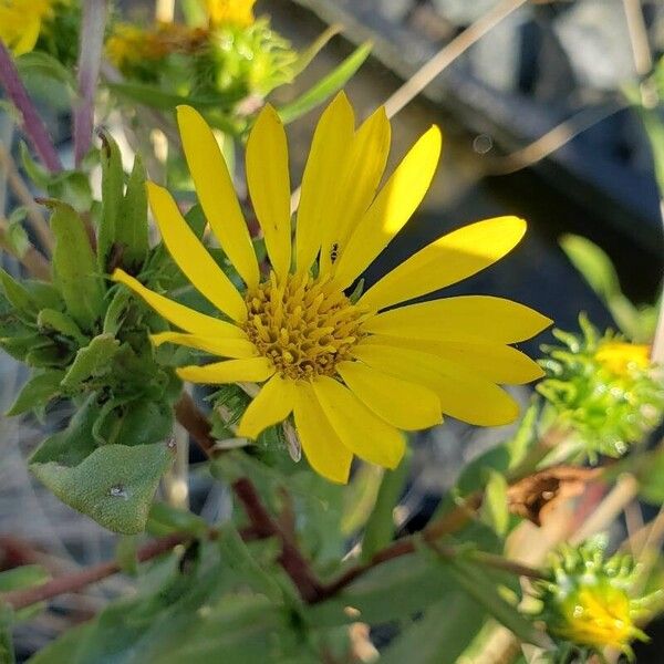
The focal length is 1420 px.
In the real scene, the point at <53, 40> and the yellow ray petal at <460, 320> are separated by 6.0 cm, point to point.
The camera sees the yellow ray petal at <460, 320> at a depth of 14.0 cm.
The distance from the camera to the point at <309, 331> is 15.0 cm.
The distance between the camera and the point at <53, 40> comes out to 16.3 cm.
